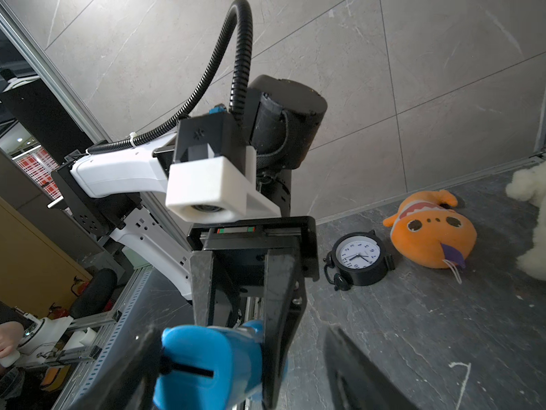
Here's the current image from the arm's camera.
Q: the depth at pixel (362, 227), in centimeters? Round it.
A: 60 centimeters.
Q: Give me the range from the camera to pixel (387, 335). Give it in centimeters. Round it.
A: 41 centimeters.
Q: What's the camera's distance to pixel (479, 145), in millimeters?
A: 614 millimeters.
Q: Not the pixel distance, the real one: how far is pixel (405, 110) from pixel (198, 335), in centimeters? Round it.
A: 64 centimeters.
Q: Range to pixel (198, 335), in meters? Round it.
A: 0.09 meters.
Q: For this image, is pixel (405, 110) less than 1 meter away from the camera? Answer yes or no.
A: Yes.
